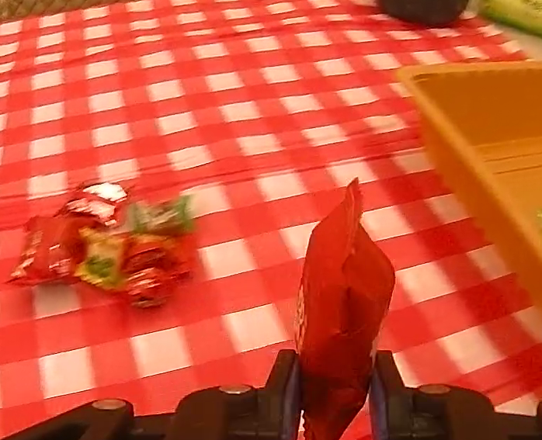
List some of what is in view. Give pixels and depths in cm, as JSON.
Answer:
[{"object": "red packet", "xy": [345, 322], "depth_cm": 12.3}]

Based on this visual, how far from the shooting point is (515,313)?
334mm

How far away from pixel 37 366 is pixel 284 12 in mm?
508

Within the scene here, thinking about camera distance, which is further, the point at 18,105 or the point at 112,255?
the point at 18,105

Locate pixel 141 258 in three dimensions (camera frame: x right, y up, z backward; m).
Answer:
(-0.078, -0.023, -0.343)

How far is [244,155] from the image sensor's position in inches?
17.34

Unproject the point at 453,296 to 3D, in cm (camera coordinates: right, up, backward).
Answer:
(11.2, -4.8, -34.4)

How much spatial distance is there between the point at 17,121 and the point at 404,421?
18.67 inches

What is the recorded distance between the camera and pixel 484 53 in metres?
0.600

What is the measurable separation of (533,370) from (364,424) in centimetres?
10.7

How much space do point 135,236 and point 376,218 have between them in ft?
0.536

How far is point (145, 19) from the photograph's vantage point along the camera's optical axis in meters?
0.639

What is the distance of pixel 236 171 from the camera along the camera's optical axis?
0.427 metres

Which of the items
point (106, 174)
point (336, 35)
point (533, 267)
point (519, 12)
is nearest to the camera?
point (533, 267)

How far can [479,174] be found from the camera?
33.1 cm

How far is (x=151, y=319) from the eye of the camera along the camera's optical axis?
1.080 ft

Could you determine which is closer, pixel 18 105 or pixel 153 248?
pixel 153 248

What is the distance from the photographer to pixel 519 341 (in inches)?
12.46
